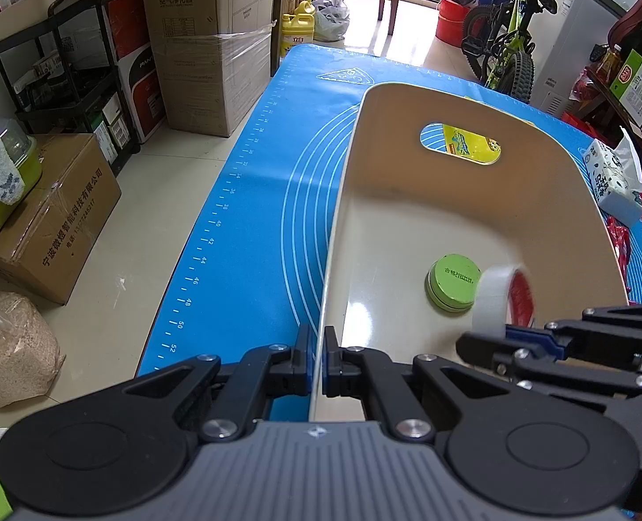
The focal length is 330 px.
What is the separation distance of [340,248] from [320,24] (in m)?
1.587

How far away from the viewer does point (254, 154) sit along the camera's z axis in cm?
34.0

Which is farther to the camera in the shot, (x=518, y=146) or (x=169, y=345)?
(x=518, y=146)

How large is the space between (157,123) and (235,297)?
1009 mm

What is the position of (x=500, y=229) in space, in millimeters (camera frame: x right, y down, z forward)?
(188, -31, 308)

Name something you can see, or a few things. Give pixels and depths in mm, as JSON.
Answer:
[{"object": "blue mat", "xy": [247, 229], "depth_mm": 288}]

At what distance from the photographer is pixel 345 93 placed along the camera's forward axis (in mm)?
416

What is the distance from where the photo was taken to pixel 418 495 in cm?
4.2

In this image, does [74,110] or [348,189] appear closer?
[348,189]

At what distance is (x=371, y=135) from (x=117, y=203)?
0.847m

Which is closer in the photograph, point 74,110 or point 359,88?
point 359,88

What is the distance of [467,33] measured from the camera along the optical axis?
1283mm

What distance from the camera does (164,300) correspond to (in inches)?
9.64

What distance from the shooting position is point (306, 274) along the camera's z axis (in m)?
0.271

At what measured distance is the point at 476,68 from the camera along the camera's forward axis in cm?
137.8

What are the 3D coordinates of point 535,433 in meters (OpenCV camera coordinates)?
(0.044, 0.036, 0.050)

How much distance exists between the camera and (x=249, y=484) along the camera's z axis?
0.145 ft

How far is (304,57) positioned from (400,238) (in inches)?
14.25
